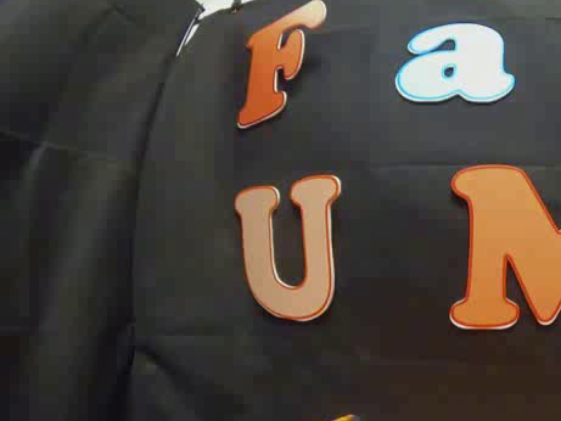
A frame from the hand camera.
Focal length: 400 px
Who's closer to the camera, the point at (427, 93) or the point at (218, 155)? point at (427, 93)
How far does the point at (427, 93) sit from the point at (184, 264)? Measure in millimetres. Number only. 687
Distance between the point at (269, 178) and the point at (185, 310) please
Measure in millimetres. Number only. 386
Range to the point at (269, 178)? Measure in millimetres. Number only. 865
